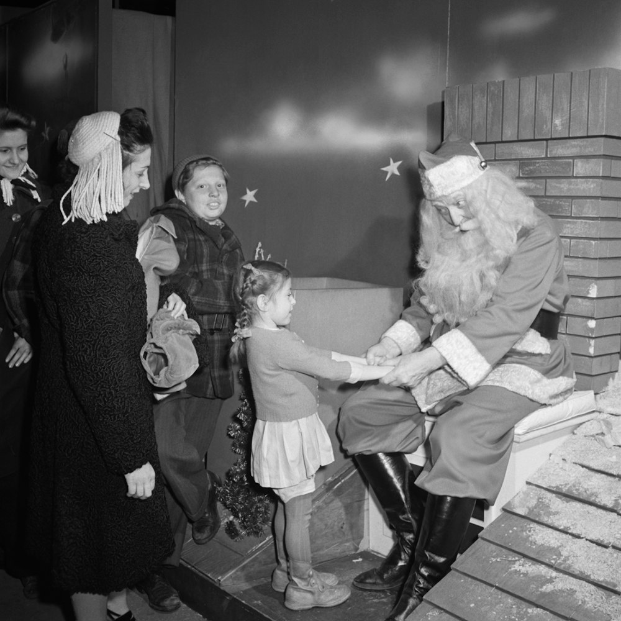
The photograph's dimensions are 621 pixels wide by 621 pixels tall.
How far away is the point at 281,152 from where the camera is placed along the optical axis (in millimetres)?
4977

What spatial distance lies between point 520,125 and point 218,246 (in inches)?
58.4

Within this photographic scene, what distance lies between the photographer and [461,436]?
9.29 ft

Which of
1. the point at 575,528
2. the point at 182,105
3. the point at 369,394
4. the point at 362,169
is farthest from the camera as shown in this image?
the point at 182,105

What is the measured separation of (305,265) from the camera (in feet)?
15.9

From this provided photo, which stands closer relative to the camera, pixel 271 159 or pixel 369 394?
pixel 369 394

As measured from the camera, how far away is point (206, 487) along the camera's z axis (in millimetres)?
3615

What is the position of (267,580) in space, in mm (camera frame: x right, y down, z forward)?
(-189, 1204, 3443)

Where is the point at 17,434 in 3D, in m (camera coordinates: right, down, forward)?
(-1.48, 0.63, 3.92)

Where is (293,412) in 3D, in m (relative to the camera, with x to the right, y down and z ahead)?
(-0.07, 0.40, 3.06)

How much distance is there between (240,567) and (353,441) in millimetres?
775

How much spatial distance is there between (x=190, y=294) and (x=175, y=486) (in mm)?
860

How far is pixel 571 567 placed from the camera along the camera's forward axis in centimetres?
263

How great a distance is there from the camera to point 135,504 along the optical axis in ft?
8.33

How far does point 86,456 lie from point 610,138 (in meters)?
2.48

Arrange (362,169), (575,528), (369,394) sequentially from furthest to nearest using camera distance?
(362,169) > (369,394) > (575,528)

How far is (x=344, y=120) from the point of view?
457 centimetres

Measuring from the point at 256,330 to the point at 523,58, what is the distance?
191 centimetres

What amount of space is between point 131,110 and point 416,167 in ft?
6.88

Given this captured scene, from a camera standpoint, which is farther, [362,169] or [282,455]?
[362,169]

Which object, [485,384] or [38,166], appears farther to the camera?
[38,166]

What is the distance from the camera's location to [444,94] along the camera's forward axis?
387 centimetres

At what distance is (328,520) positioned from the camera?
3582 millimetres
